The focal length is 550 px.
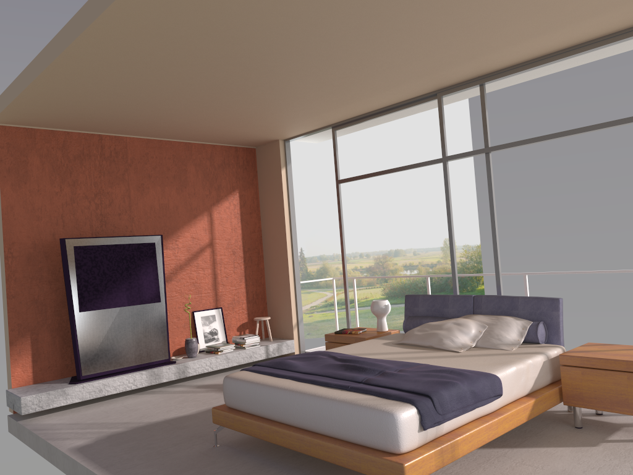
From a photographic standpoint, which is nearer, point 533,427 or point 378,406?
point 378,406

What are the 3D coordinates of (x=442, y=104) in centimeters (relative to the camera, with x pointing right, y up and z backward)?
(137, 146, -599)

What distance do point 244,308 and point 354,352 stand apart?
3.39 meters

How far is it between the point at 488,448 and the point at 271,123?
4.59 metres

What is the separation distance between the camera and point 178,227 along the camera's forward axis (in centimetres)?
738

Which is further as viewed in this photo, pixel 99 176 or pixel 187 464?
pixel 99 176

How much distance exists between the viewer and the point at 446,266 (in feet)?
82.4

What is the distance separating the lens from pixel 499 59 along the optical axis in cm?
514

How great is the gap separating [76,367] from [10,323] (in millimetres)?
867

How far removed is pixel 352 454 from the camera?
324 centimetres

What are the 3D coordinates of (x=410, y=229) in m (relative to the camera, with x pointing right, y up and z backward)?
(4.31, 0.35, -25.08)

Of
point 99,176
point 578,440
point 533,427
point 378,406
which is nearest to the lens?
point 378,406

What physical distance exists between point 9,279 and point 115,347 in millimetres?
1356

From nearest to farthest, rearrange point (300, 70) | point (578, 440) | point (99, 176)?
point (578, 440) < point (300, 70) < point (99, 176)

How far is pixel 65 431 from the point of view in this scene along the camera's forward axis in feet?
16.8

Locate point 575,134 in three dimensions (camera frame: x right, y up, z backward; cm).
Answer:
(235, 93, -496)

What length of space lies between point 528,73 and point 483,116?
64 centimetres

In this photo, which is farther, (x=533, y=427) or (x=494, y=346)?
(x=494, y=346)

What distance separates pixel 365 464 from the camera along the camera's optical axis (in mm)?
3163

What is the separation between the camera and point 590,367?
4079 millimetres

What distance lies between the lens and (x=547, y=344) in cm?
459

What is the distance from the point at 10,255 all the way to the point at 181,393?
2420 millimetres

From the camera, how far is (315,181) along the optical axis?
24948 millimetres
